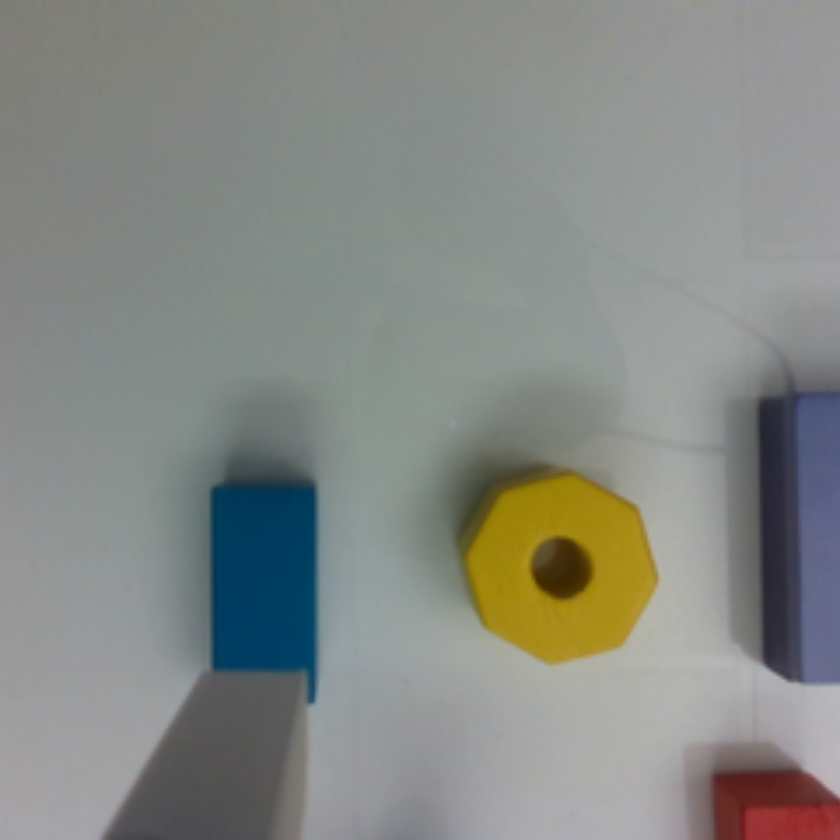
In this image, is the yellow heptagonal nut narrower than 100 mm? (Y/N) Y
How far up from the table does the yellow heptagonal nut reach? 29 mm
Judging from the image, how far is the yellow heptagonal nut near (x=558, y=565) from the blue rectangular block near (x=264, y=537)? 85 mm
